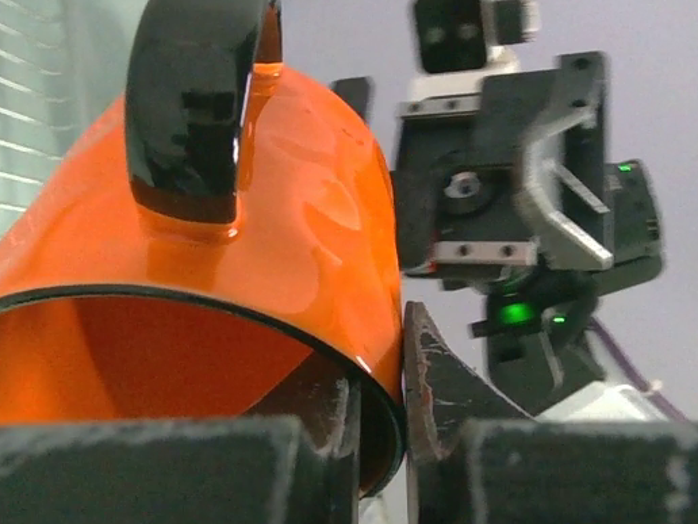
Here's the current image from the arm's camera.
**In three-dimensional space, how far apart are the spot at pixel x=415, y=187 and the spot at pixel x=652, y=123?
A: 357.5 centimetres
B: 108.7 centimetres
C: 197.1 centimetres
D: 59.9 centimetres**
D: 59.9 centimetres

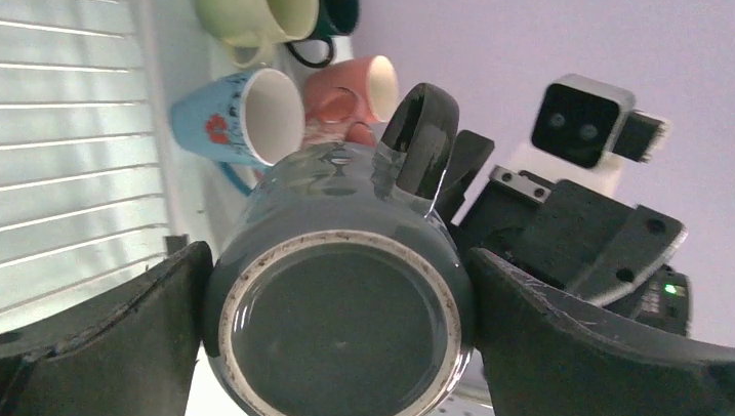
**In three-dimensional space, how far apart are the spot at pixel x=21, y=312 and the spot at pixel x=373, y=79?
A: 94.0 centimetres
B: 63.3 centimetres
C: 42.6 centimetres**
C: 42.6 centimetres

